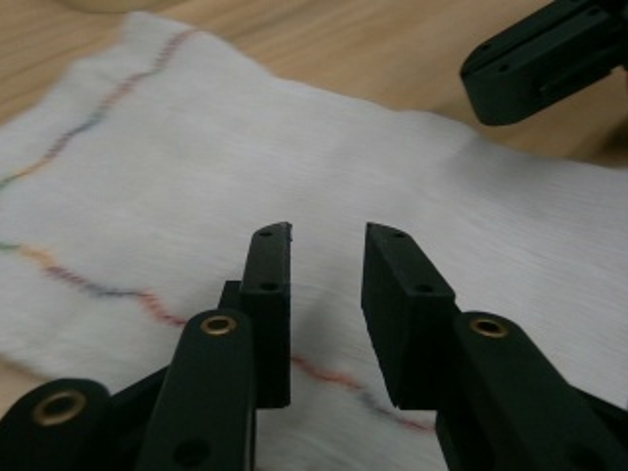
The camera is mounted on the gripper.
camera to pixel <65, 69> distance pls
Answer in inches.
about 7 in
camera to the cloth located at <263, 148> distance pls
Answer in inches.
about 7 in
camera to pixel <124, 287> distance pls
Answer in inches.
about 5 in
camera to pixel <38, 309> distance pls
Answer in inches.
about 5 in
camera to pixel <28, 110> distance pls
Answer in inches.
about 6 in
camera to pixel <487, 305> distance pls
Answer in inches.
about 6 in
